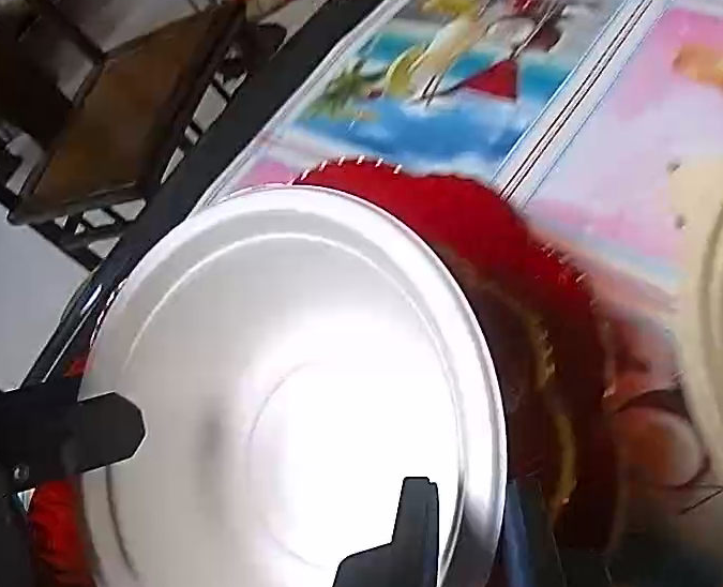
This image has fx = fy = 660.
Looking at this photo, what's the depth of pixel column 261, row 230 in meters? -> 0.173 metres
Where along the depth axis is pixel column 623, row 267, counting from the camera in meters? -> 0.207 metres
Which lies at a shorter distance from the camera: pixel column 618, row 371 or pixel column 531, row 197? -> pixel column 618, row 371
Measure the straight-line distance from pixel column 713, row 416 to pixel column 618, row 371. [meters] -> 0.060 metres
How far into the scene is pixel column 713, row 416, counting from the camera in meters? -> 0.130 metres
